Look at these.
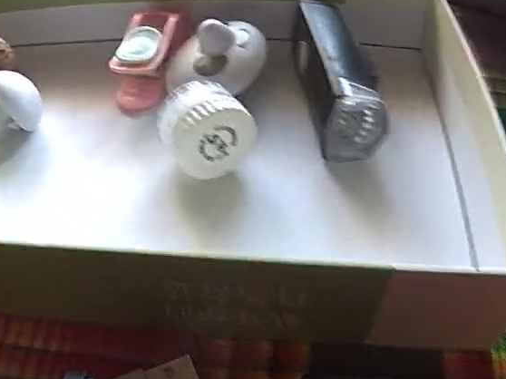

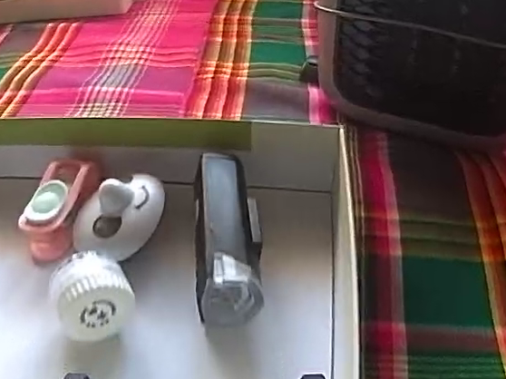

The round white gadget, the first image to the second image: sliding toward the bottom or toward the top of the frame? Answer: toward the bottom
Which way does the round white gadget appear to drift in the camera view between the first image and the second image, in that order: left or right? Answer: left
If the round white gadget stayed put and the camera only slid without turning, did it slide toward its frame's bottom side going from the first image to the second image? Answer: no
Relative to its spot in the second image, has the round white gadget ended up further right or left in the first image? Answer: right
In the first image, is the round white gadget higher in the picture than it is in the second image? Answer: yes
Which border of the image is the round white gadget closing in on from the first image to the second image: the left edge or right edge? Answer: left edge
